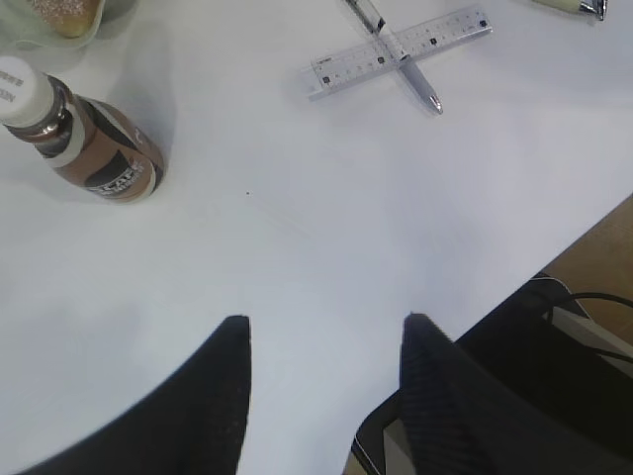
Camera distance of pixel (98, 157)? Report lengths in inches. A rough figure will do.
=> approx. 12 in
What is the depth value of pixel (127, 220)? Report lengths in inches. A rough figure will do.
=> approx. 15 in
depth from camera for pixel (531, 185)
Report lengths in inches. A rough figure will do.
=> approx. 16 in
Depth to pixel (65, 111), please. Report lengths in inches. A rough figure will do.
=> approx. 10 in
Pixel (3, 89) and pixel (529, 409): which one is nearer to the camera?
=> pixel (529, 409)
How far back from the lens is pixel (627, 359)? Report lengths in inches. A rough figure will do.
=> approx. 24 in
